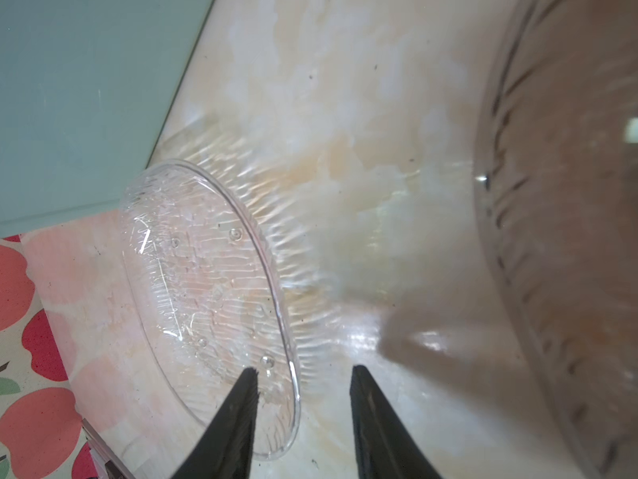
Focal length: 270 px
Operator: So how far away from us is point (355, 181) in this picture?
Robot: 9 cm
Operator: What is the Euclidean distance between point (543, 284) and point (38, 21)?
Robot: 16 cm
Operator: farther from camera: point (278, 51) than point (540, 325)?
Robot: yes
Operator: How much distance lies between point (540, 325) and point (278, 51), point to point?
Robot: 11 cm
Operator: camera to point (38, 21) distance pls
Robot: 7 cm
